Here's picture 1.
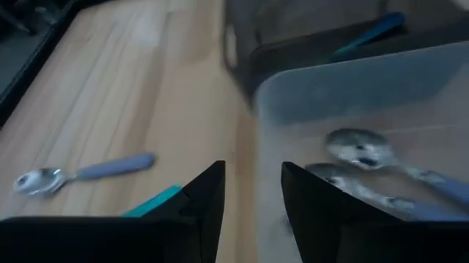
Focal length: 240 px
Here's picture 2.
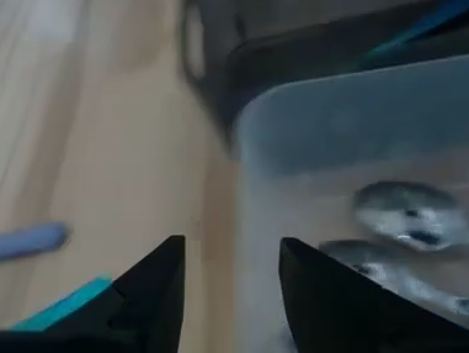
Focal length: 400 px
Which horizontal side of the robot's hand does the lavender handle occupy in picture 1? left
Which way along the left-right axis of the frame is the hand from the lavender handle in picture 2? right
